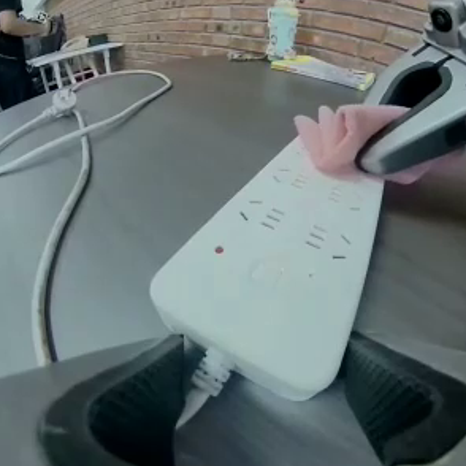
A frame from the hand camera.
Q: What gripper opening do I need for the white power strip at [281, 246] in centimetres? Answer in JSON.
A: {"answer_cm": 8.3}
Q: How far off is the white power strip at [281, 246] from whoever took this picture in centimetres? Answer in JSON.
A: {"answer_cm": 11.6}
